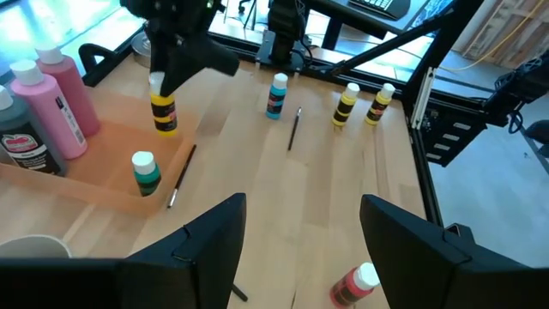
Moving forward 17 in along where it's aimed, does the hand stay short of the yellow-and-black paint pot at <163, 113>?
no
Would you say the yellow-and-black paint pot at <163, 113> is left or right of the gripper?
left
